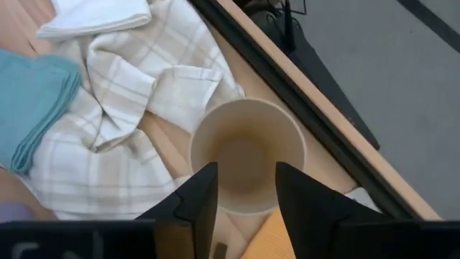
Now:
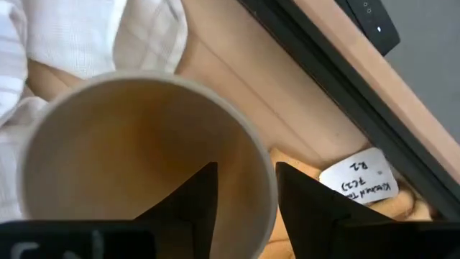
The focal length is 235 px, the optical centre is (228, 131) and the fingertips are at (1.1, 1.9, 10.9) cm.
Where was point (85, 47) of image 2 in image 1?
[184, 106]
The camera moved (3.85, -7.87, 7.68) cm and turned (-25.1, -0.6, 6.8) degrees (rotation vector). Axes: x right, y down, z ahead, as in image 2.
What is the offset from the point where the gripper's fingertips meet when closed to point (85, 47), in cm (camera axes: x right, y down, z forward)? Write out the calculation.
In image 1: (184, 106)
Lens distortion: small
Corrected for the turn = (184, 106) rotated by (25.1, 0.6, -6.8) degrees = (170, -4)
Disparity in x = 170 − 85 = 85 px
Pixels from centre = 170 − 228 = -58 px
Depth = (focal length × move right − pixels from centre × move ahead) ÷ disparity = (235 × 3.85 − (-58) × 7.68) ÷ 85 = (904.75 − (-445.44)) ÷ 85 = 1350.19 ÷ 85 = 15.9 cm
Right of the camera = (x − centre x) × depth ÷ focal length = (85 − 228) × 15.9 ÷ 235 = -9.7 cm
Down from the camera = (y − centre y) × depth ÷ focal length = (47 − 131) × 15.9 ÷ 235 = -5.7 cm
From the fingertips = (right, down, depth) − fingertips = (-9.7, -5.7, 15.9) − (1.1, 1.9, 10.9) = (-10.8, -7.6, 5.0) cm
Between the fingers? no
